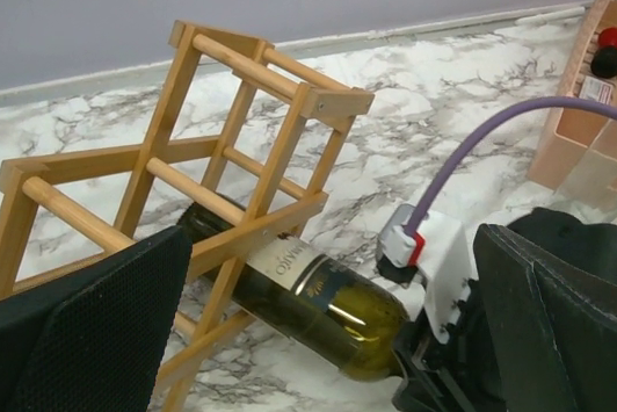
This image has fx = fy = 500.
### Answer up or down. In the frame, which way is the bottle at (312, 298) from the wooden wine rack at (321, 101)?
down

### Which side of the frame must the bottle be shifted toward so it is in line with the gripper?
right

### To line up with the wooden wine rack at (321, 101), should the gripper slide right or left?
left

